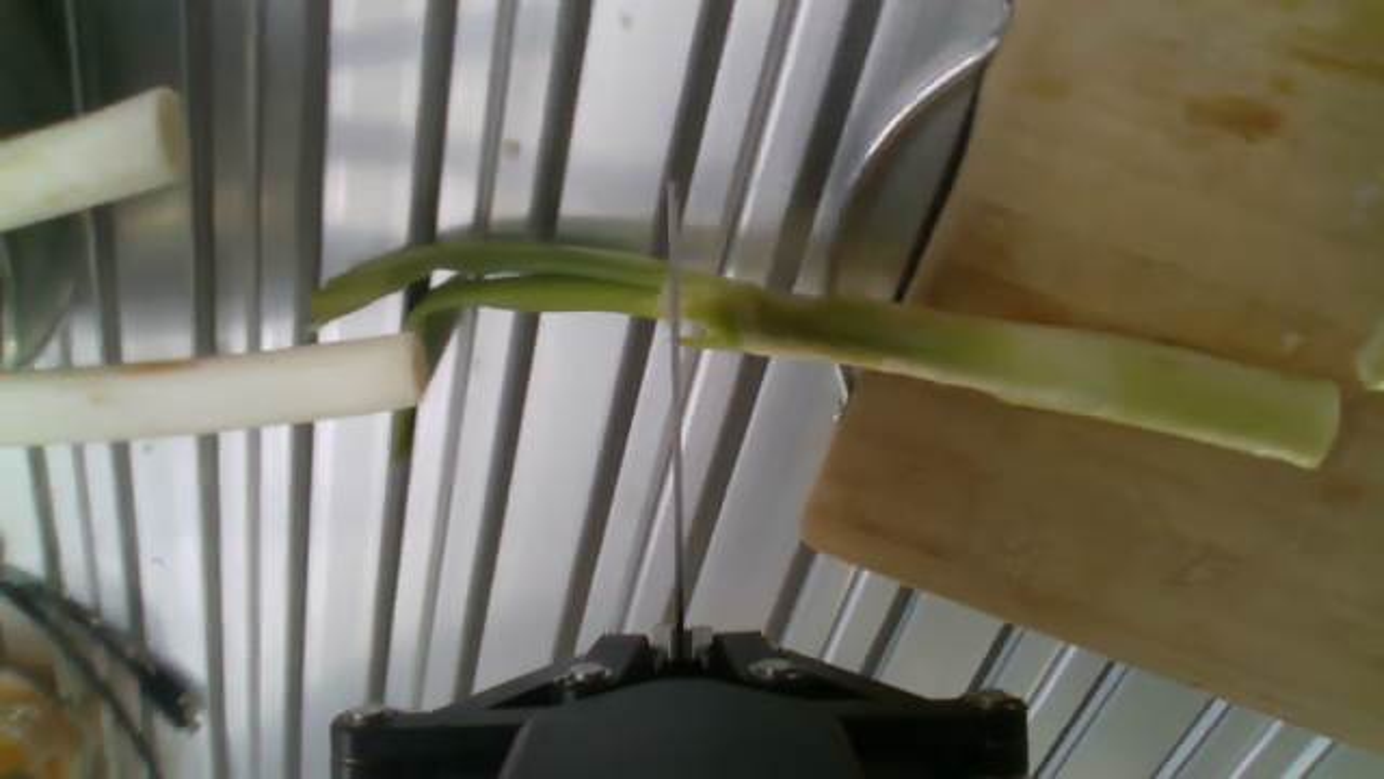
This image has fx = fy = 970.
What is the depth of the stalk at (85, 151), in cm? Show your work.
Physical span ≈ 1.7 cm
Opposite edges: (75, 120), (102, 202)
Span in pixels = √((102 − 75)² + (202 − 120)²) = 86 px
Depth = focal length × physical span ÷ span in pixels = 970 × 1.7 ÷ 86 = 19.2 cm
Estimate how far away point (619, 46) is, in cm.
28.0
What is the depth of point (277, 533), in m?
0.399
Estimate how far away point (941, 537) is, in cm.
32.4
